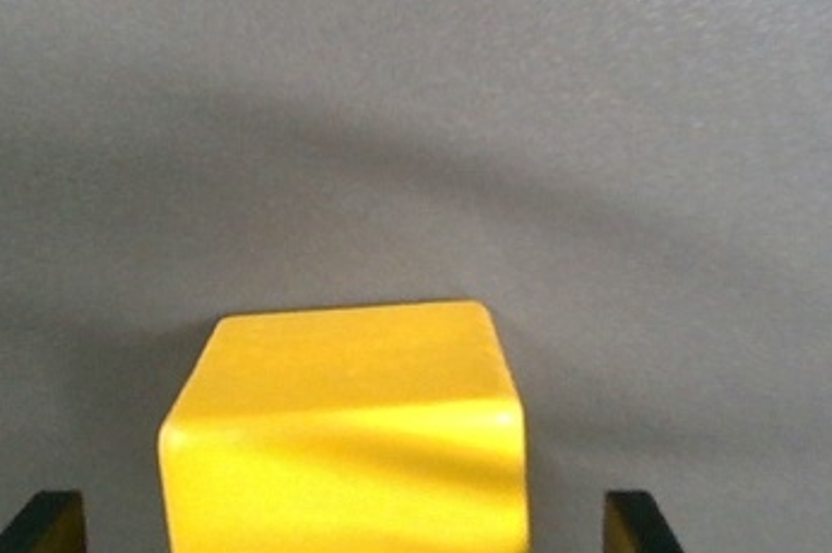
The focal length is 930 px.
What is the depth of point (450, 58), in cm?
16.8
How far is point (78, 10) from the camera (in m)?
0.164
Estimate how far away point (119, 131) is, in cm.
16.8
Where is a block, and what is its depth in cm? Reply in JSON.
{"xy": [340, 446], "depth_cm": 12.4}
